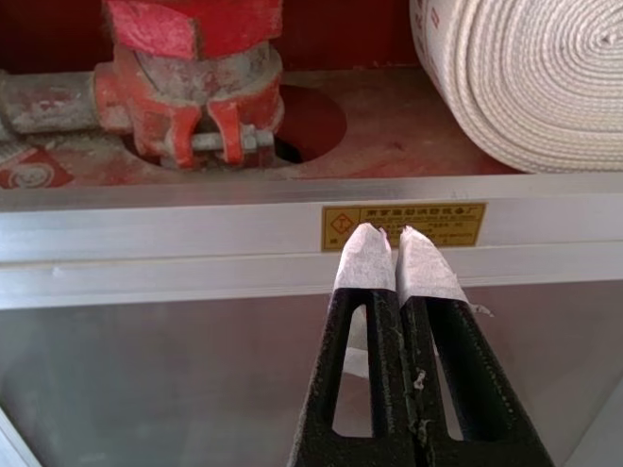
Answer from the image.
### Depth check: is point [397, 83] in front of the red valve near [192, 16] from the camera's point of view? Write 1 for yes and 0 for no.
0

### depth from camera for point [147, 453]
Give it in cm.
Close to 51.1cm.

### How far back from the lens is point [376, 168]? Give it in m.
It's roughly 0.364m from the lens.

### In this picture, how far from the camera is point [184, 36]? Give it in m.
Depth: 0.312m.

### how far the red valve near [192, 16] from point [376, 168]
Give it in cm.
It's about 13.1cm.

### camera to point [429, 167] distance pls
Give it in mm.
364mm from the camera.

